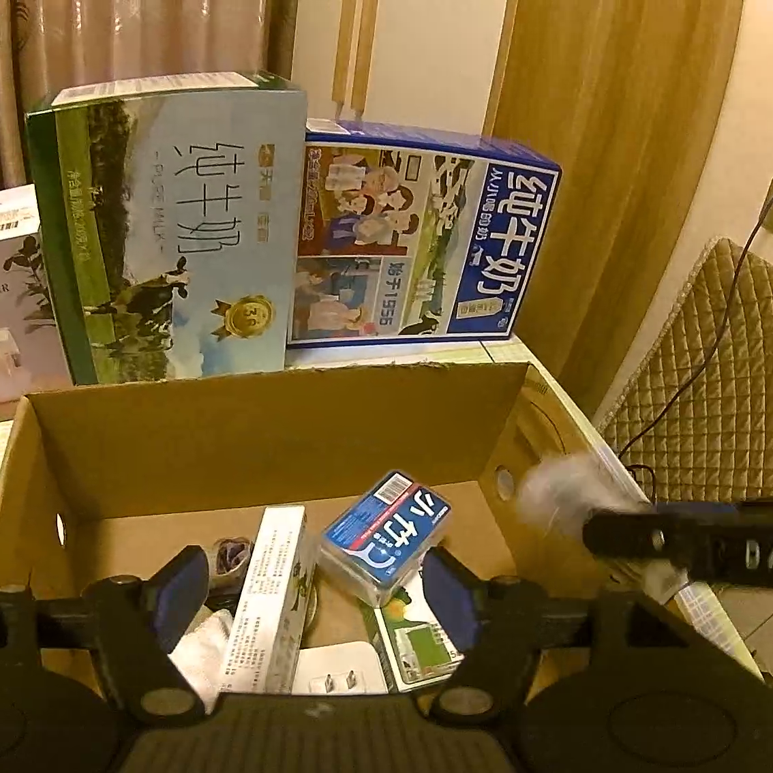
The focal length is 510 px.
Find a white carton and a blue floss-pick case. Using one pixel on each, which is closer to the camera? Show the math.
White carton: at (269, 600), depth ≈ 25.9 cm
Blue floss-pick case: at (386, 536), depth ≈ 29.7 cm
Comparison: 25.9 < 29.7
Answer: white carton
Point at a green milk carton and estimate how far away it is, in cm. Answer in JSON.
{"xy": [173, 238], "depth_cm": 35.3}
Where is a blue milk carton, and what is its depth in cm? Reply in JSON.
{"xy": [426, 238], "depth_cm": 45.8}
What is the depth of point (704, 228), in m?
0.640
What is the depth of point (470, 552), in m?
0.365
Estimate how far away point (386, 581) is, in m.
0.279
